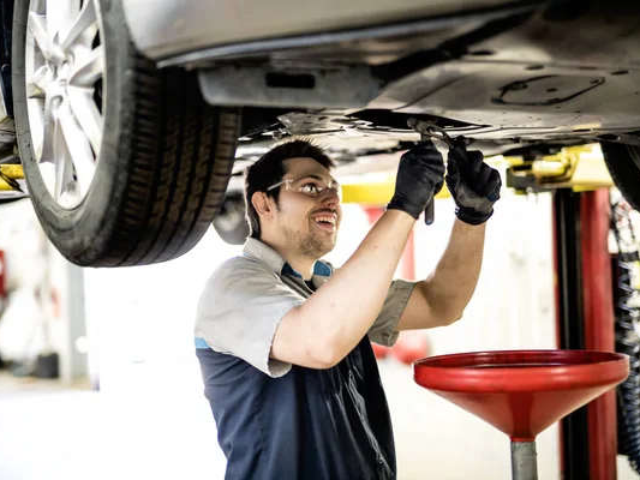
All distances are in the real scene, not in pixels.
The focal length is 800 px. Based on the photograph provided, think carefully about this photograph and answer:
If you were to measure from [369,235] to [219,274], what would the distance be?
17.4 inches

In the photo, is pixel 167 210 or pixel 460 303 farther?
pixel 460 303

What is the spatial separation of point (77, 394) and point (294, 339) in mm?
5973

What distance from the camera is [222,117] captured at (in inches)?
51.8

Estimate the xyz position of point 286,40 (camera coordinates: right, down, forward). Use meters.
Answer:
(-0.04, -0.26, 1.03)

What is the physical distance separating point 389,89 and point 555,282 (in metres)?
2.22

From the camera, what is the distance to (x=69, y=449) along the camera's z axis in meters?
5.13

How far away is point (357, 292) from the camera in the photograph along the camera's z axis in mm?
1507

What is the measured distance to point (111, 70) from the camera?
3.91 ft

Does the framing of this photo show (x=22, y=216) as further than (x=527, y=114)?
Yes

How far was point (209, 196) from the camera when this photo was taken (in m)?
1.37

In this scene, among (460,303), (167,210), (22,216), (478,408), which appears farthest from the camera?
(22,216)

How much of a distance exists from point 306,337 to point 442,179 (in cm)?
45

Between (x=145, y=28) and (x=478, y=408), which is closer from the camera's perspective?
(x=145, y=28)

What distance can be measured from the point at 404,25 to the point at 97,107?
2.05 feet

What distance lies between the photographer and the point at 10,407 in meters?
6.52

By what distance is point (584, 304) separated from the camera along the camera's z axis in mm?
3075

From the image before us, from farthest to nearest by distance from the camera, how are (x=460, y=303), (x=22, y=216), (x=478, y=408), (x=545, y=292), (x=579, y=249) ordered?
(x=22, y=216)
(x=545, y=292)
(x=579, y=249)
(x=460, y=303)
(x=478, y=408)

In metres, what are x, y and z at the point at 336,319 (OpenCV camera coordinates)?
(0.03, 0.15, 1.50)

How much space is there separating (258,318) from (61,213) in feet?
1.47

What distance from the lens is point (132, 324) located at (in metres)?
3.78

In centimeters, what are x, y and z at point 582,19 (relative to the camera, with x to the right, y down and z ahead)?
(32, -27, 97)

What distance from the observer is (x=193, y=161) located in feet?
4.27
